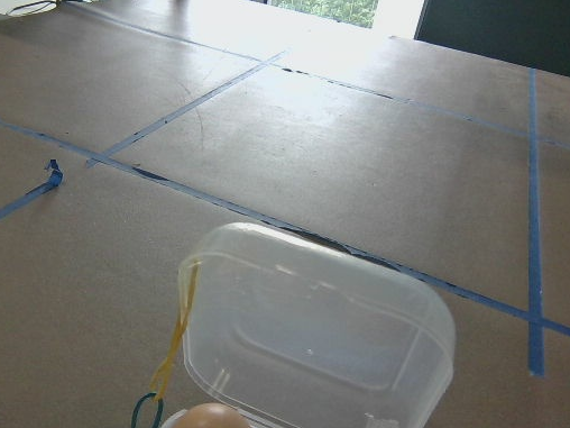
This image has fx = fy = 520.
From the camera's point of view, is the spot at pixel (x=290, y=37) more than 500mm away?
yes
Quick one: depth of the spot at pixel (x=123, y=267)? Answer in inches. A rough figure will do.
15in
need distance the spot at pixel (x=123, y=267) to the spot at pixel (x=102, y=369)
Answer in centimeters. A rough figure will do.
9cm
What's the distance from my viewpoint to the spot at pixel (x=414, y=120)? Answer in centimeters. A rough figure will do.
71cm
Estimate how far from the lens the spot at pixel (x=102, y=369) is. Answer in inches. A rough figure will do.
12in
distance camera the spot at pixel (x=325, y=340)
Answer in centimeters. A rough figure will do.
22cm
